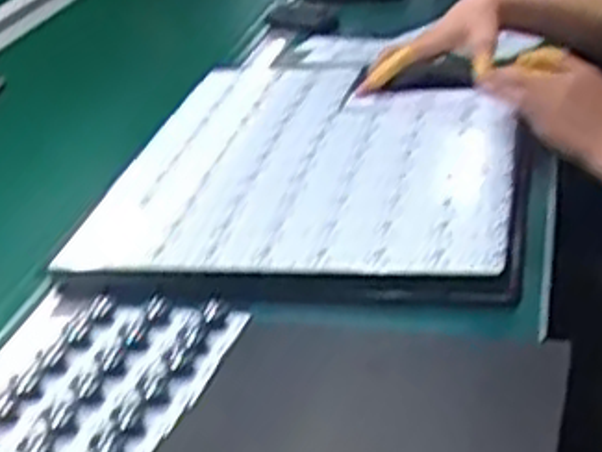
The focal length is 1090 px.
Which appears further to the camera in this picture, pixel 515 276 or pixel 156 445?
pixel 515 276

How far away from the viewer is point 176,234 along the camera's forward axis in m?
0.87

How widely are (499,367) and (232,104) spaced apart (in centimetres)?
51.2

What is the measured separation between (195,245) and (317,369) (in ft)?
0.74

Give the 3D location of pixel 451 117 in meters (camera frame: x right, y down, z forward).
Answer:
(0.139, -0.100, 1.021)

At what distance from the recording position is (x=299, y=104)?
1.14m

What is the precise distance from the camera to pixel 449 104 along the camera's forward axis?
1040 mm

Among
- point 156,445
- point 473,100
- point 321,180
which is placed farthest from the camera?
point 473,100

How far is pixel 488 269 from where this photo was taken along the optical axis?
0.77 metres

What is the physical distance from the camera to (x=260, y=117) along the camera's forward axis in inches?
43.01

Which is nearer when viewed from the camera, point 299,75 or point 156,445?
point 156,445

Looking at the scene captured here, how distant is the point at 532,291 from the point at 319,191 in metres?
0.21

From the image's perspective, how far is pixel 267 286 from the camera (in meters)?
0.81

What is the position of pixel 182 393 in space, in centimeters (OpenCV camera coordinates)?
(-7.7, 10.9, 70.1)

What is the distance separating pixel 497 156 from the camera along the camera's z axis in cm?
92.2

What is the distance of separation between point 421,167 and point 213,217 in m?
0.19

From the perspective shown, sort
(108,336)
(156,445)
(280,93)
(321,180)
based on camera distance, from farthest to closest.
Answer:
(280,93) > (321,180) > (108,336) > (156,445)

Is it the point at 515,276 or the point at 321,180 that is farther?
the point at 321,180

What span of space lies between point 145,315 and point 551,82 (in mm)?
415

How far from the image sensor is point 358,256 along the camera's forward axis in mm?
807

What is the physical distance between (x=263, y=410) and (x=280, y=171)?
0.33 m

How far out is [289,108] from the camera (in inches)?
44.64

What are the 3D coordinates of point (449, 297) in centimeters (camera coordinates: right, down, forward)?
(10.5, 5.1, 77.4)
